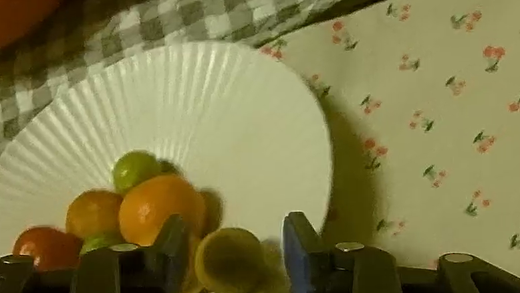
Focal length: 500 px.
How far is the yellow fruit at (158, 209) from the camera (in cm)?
23.8
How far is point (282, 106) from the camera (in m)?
0.24
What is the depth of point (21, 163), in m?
0.29
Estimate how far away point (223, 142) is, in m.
0.26
